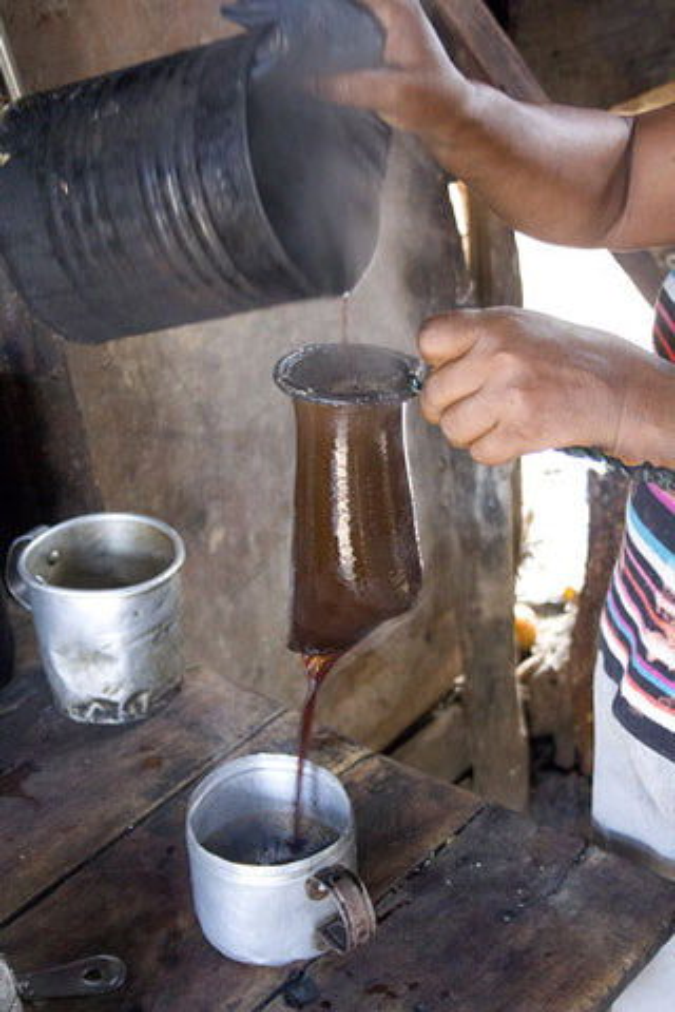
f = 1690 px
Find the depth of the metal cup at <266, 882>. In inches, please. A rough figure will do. 36 in
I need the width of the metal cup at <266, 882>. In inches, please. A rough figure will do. 4 in
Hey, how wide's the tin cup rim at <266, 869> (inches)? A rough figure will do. 4 in
